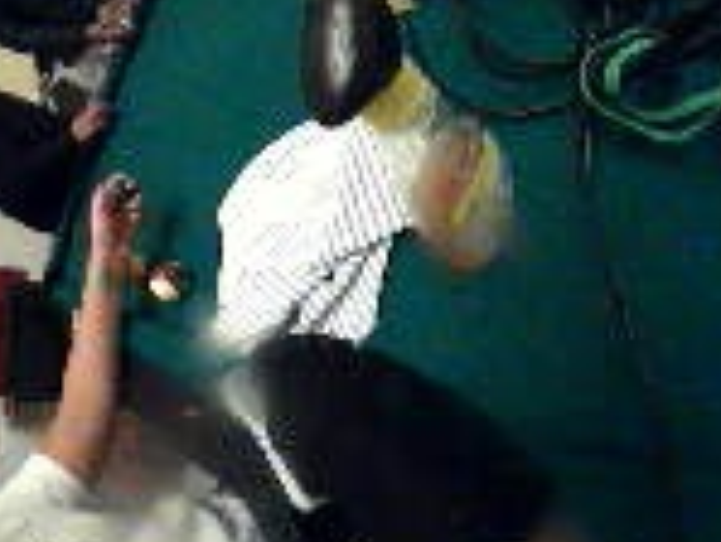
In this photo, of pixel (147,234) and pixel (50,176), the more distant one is pixel (50,176).
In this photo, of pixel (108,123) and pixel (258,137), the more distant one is pixel (108,123).
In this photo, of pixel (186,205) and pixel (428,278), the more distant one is pixel (186,205).
